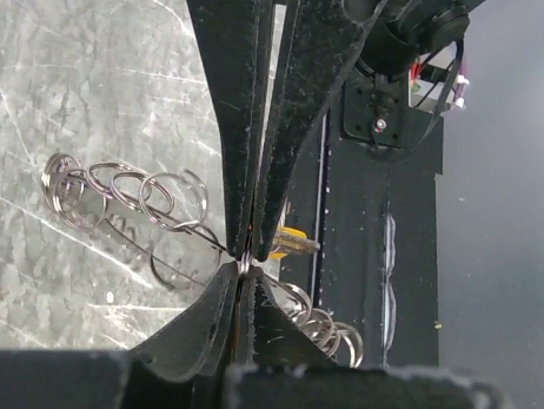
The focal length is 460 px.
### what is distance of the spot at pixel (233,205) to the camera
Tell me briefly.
From the lens, the spot at pixel (233,205) is about 12.1 cm away.

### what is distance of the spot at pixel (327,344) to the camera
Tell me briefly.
From the lens, the spot at pixel (327,344) is about 38.4 cm away.

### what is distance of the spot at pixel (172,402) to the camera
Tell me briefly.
From the lens, the spot at pixel (172,402) is about 4.4 cm away.

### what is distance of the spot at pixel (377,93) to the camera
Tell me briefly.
From the lens, the spot at pixel (377,93) is about 46.4 cm away.

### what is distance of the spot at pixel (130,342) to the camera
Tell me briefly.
From the lens, the spot at pixel (130,342) is about 34.5 cm away.

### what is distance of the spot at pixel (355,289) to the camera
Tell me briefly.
From the lens, the spot at pixel (355,289) is about 40.7 cm away.

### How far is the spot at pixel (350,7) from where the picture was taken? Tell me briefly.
Relative to the camera, the spot at pixel (350,7) sits at a depth of 8.8 cm.

